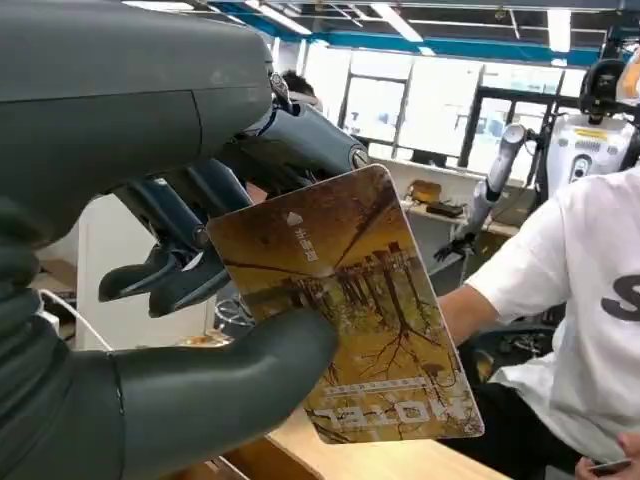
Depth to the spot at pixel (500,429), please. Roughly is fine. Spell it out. Eighty-three centimetres
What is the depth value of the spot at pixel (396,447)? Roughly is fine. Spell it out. Forty-eight centimetres
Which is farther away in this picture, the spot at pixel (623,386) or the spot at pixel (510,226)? The spot at pixel (510,226)
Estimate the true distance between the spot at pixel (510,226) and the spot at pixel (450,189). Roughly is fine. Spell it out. Forty-nine centimetres
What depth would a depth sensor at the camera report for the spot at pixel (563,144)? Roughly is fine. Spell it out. One hundred fifty-eight centimetres
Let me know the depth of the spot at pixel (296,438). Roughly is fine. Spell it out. Forty-seven centimetres
